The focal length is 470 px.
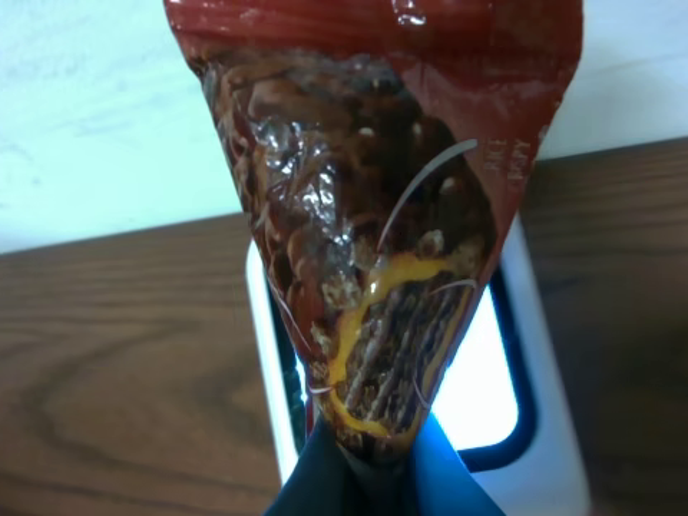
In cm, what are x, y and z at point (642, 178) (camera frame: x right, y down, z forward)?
(14.5, -3.9, 21.7)

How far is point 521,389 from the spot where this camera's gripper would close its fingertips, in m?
0.055

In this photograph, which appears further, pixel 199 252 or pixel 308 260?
pixel 199 252

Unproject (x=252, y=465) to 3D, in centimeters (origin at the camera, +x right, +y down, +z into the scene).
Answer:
(-4.1, 9.5, 21.6)

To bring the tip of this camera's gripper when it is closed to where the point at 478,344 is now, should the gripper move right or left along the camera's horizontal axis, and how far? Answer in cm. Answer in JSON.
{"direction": "right", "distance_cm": 3.5}

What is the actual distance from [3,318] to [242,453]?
19.7cm

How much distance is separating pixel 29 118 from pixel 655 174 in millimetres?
282

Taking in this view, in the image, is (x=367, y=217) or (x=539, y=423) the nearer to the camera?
(x=367, y=217)

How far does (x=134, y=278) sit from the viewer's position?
28.7 cm

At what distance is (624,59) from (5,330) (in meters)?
0.364

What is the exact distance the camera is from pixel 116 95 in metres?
0.185

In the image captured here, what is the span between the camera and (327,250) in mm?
69

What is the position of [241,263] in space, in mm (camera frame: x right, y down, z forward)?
(-57, 3, 267)

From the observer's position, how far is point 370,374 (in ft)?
0.225

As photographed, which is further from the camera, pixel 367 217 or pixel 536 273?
pixel 536 273

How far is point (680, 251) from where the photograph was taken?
0.649 feet

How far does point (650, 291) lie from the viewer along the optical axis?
0.195 metres

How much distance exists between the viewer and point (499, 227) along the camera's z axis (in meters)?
0.074

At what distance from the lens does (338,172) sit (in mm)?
67

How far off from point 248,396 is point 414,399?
17.7 centimetres

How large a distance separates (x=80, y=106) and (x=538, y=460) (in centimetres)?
20.7

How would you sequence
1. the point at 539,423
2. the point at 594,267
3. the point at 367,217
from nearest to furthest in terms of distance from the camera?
the point at 367,217 → the point at 539,423 → the point at 594,267

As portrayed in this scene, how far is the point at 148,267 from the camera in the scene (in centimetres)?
28.7

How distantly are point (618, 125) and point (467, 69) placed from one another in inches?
6.78

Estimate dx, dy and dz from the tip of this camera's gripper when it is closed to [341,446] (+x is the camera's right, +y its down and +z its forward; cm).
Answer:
(-0.5, -0.7, -2.6)

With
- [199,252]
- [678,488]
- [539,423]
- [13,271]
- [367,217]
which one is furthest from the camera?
[13,271]

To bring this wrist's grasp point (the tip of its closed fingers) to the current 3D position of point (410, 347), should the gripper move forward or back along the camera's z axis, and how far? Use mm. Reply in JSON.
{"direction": "back", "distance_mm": 26}
